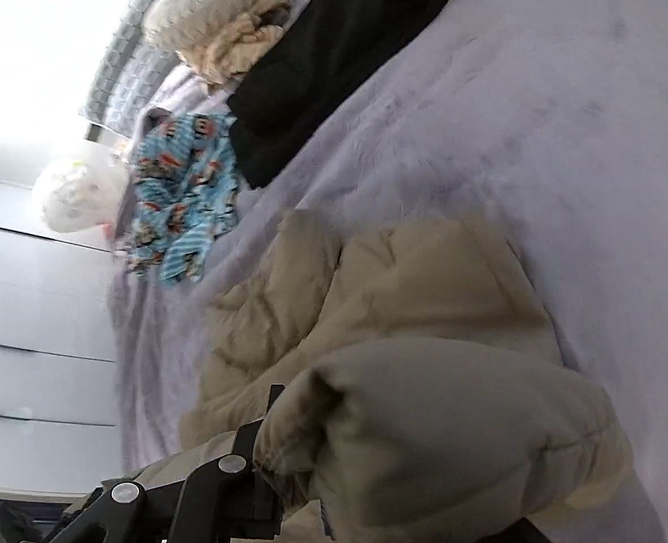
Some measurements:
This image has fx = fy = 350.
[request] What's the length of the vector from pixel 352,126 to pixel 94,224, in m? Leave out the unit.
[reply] 1.805
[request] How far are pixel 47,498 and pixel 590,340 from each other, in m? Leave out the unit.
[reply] 1.864
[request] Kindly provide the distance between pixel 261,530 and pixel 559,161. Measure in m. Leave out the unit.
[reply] 0.318
